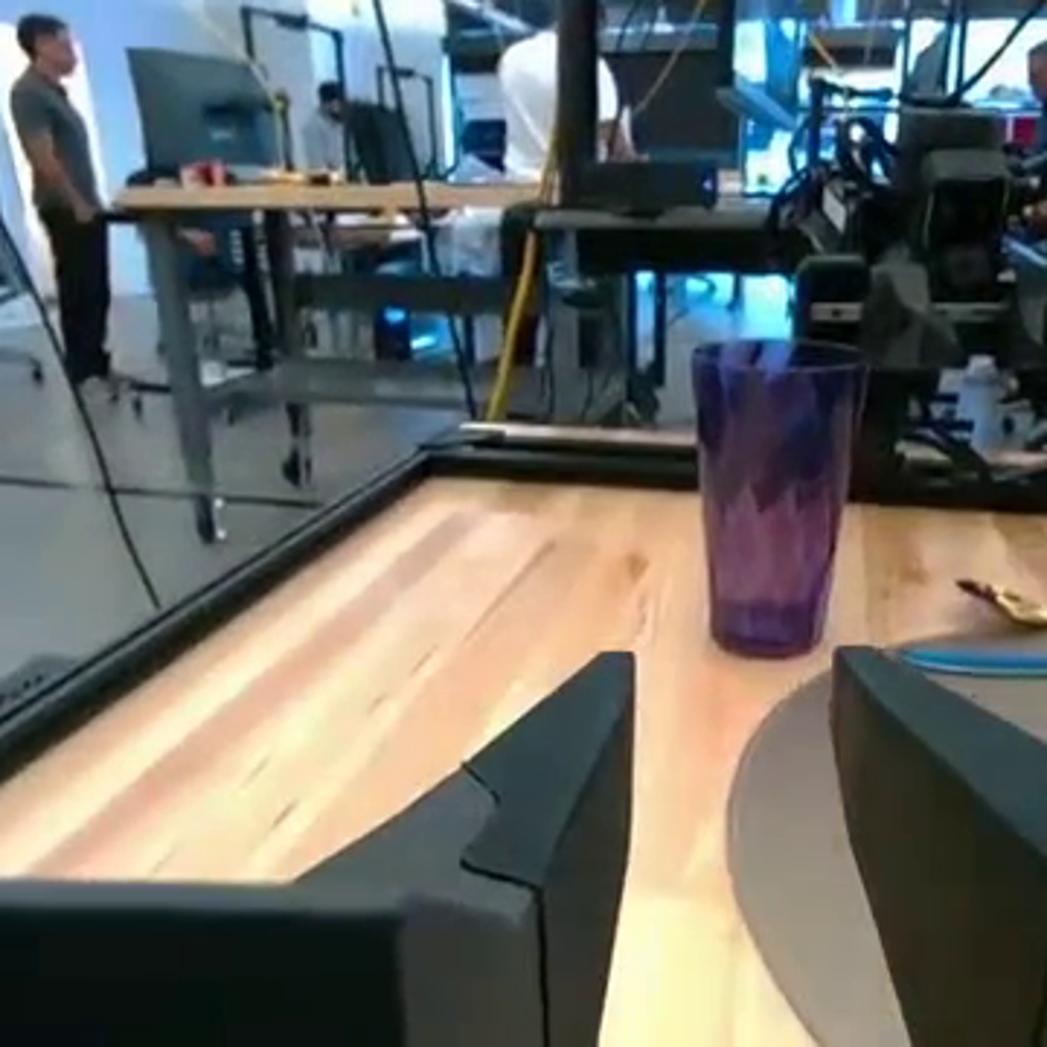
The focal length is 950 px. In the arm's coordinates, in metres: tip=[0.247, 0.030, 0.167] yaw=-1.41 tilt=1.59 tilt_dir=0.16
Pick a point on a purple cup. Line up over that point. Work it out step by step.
Purple cup: pixel (777, 388)
Spot straight below the gripper: below the image
Error right in the image: about 0.049 m
Error up in the image: about 0.353 m
Image right, in the arm's axes = (cos(yaw), sin(yaw)) = (cos(-1.41), sin(-1.41)) = (0.160, -0.987)
Image up, in the arm's axes = (-sin(yaw), cos(yaw)) = (0.987, 0.160)
Move = error right * image right + error up * image up = 0.049 * (0.160, -0.987) + 0.353 * (0.987, 0.160) = (0.356, 0.008) m
Goal = tip + move = (0.247, 0.030) + (0.356, 0.008) = (0.603, 0.038) m
Length of the move = sqrt(0.356^2 + 0.008^2) = 0.356 m
Lined up before moving (within 0.02 m)? 0.356 >= 0.02, so no
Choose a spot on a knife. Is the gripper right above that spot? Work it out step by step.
Knife: pixel (1036, 667)
Spot straight below the gripper: below the image
Error right in the image: about 0.193 m
Error up in the image: about 0.353 m
Image right, in the arm's axes = (cos(yaw), sin(yaw)) = (cos(-1.41), sin(-1.41)) = (0.160, -0.987)
Image up, in the arm's axes = (-sin(yaw), cos(yaw)) = (0.987, 0.160)
Move = error right * image right + error up * image up = 0.193 * (0.160, -0.987) + 0.353 * (0.987, 0.160) = (0.379, -0.134) m
Goal = tip + move = (0.247, 0.030) + (0.379, -0.134) = (0.626, -0.104) m
Length of the move = sqrt(0.379^2 + (-0.134)^2) = 0.402 m
Lined up (within 0.02 m)? 0.402 >= 0.02, so no
